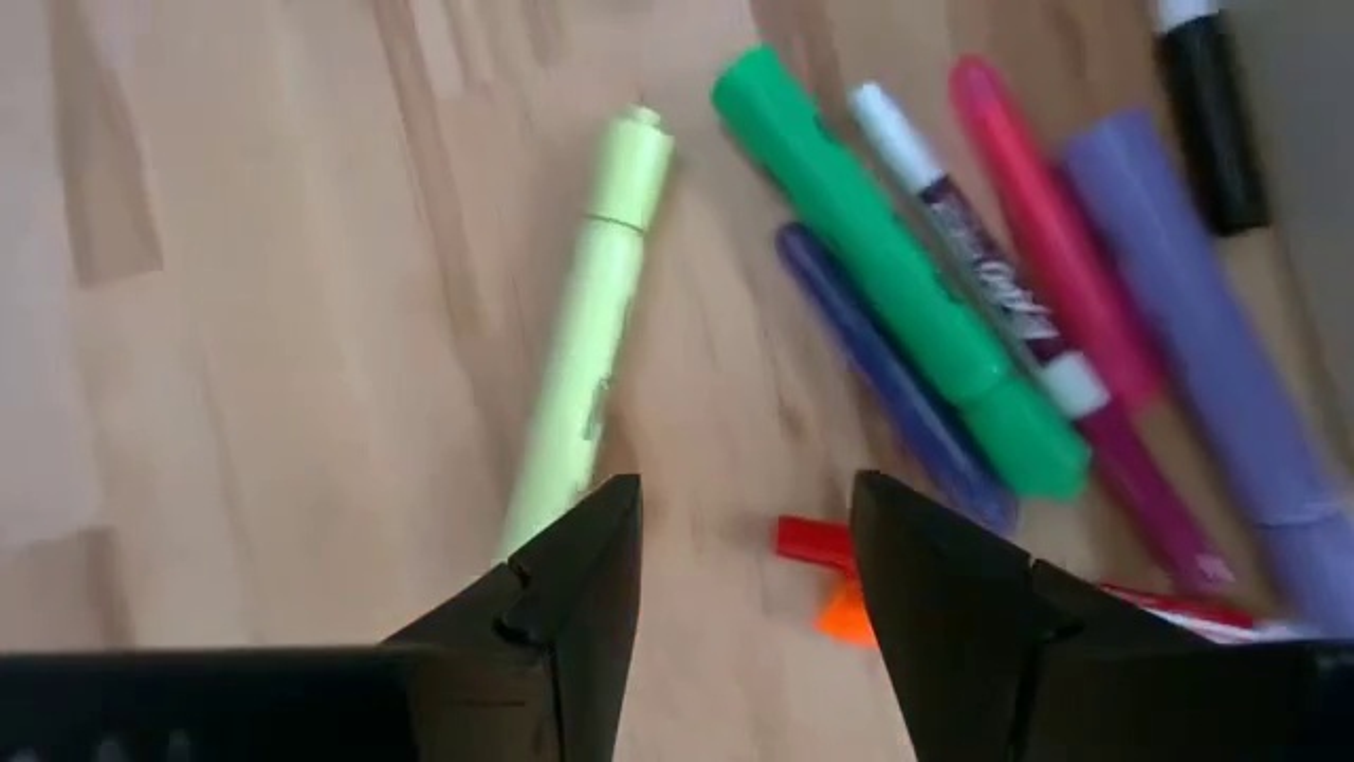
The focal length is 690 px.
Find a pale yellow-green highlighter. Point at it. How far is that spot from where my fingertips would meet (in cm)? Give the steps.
Where the fingertips would meet: at (758, 500), depth: about 10.9 cm
Pale yellow-green highlighter: at (582, 318), depth: about 16.0 cm
Ahead = object depth - fingertip depth = 16.0 - 10.9 = 5.1 cm
Right of the fingertips: about -3.6 cm
Down from the fingertips: about -3.4 cm
Total distance = sqrt(ahead^2 + right^2 + down^2) = sqrt(5.1^2 + (-3.6)^2 + (-3.4)^2) = 7.1 cm
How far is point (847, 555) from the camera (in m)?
0.158
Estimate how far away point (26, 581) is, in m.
0.208
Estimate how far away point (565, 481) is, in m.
0.162
